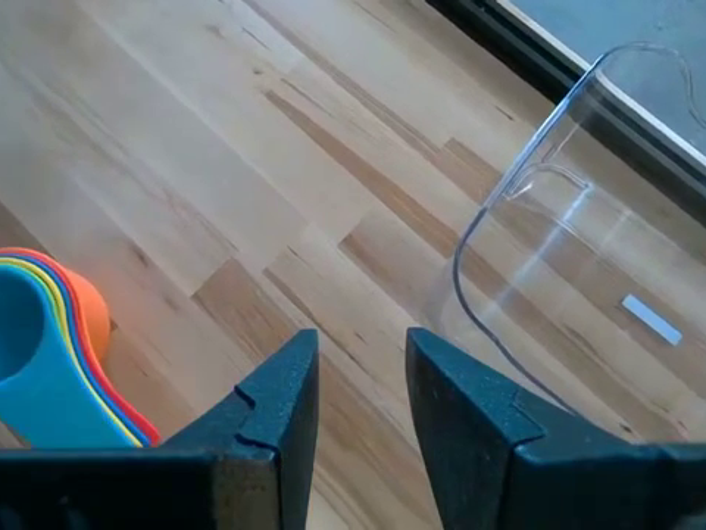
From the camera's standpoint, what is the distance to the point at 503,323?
0.313 metres

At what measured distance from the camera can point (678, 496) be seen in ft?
0.123

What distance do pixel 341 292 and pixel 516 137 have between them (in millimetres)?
165

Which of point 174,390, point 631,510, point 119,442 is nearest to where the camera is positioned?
point 631,510

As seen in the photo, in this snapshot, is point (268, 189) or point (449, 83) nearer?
point (268, 189)

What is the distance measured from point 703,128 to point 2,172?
487mm

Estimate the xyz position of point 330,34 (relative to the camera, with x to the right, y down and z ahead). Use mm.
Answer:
(-17, -169, 350)

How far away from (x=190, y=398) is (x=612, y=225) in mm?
299

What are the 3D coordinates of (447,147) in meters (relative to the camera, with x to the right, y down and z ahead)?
(0.065, -0.081, 0.337)

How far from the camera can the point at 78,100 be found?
324 mm

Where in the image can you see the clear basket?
(593,221)

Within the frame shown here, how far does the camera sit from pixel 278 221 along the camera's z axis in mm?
316

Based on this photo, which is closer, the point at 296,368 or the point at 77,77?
the point at 296,368

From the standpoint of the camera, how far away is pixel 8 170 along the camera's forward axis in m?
0.309

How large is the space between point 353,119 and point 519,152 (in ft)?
0.387

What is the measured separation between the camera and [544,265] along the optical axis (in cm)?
32.3

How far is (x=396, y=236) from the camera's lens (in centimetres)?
32.0

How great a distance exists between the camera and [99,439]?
0.735 ft
